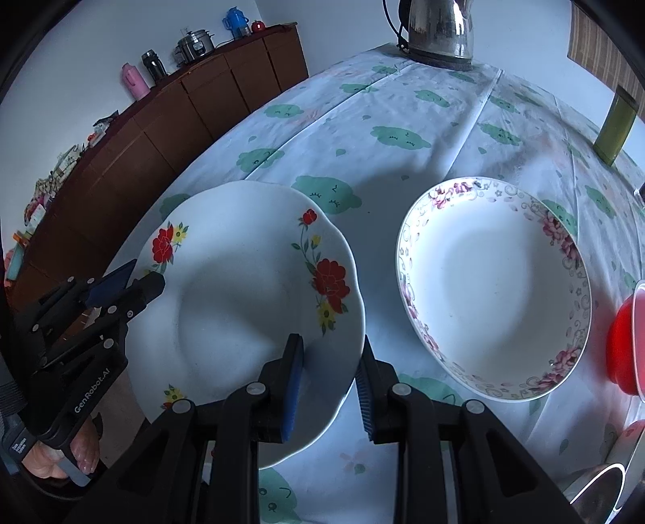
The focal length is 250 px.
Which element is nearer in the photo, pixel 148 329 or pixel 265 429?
pixel 265 429

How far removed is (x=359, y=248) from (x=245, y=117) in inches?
82.10

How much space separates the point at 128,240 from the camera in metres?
0.255

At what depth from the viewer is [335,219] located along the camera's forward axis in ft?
0.672

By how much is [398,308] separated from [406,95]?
332 mm

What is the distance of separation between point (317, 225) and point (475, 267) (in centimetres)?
12.8

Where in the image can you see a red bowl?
[621, 346]

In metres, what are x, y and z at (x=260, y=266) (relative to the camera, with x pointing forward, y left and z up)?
(0.151, 0.040, 0.007)

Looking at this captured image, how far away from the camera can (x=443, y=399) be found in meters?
0.134

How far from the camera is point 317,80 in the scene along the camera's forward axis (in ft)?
1.146

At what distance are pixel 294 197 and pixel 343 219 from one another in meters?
0.079

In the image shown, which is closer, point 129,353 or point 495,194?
point 129,353

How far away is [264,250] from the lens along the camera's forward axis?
0.150 meters

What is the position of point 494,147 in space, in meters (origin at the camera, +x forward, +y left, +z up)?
(0.219, -0.206, 0.159)

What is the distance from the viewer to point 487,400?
12.6cm

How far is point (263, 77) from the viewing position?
1.516 m

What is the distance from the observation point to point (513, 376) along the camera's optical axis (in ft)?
0.397

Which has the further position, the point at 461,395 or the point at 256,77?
the point at 256,77
